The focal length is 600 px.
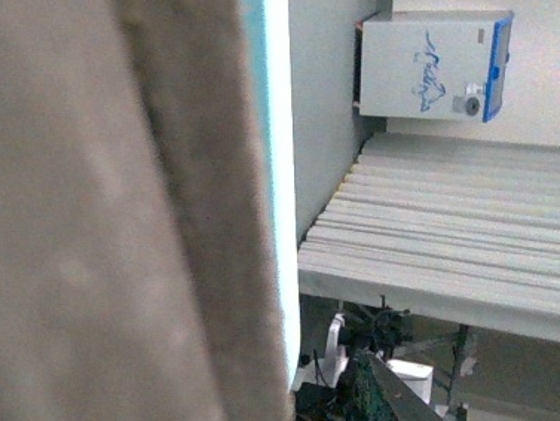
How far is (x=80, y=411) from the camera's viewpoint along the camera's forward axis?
0.07 m

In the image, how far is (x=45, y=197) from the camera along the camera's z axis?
0.07m

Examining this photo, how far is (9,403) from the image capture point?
0.06 meters

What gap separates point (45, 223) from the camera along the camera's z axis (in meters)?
0.06

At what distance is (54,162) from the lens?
0.07 meters

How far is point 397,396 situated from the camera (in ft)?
0.29
